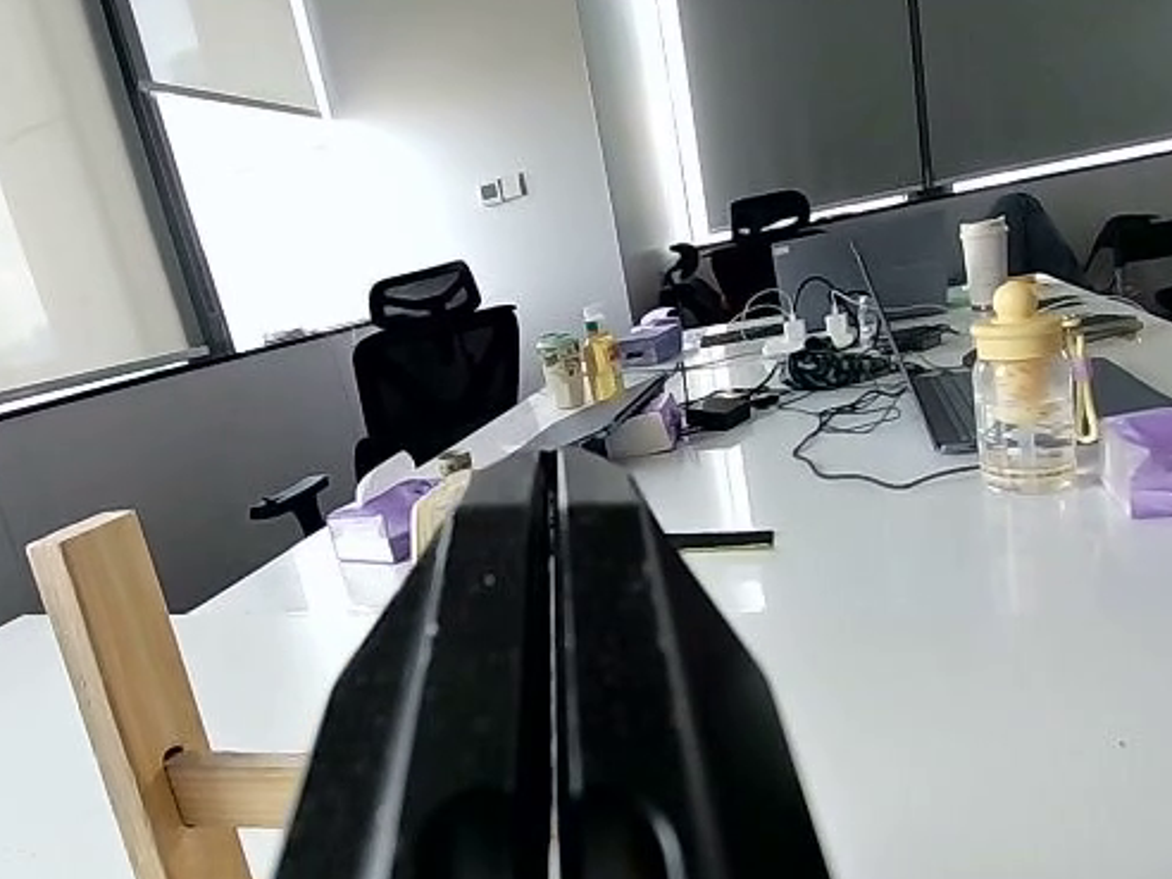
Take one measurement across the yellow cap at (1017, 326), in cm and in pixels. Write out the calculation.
True size ≈ 6.9 cm
Edge pixels: (1017, 282), (1017, 360)
Apparent size = 360 - 282 = 78 px
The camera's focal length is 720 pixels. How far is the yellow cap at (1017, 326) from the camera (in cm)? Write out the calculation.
Distance = focal length * true size / apparent size = 720 * 6.9 / 78 = 63.7 cm
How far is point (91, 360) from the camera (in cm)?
174.1
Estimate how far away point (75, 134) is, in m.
1.751
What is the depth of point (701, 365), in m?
1.551
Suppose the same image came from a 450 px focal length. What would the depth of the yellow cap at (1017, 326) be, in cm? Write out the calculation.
Distance = focal length * true size / apparent size = 450 * 6.9 / 78 = 39.8 cm
